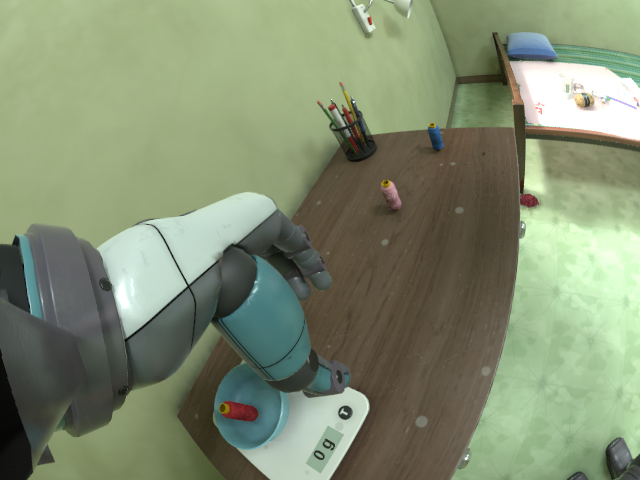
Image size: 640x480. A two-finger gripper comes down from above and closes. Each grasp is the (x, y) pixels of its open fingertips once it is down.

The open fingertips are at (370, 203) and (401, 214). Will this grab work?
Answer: No

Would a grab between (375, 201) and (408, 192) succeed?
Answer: Yes

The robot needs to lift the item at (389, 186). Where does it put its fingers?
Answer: [[379, 201], [403, 191]]

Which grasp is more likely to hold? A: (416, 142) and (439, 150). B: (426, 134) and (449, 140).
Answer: B

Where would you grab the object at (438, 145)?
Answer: [[425, 140], [446, 136]]

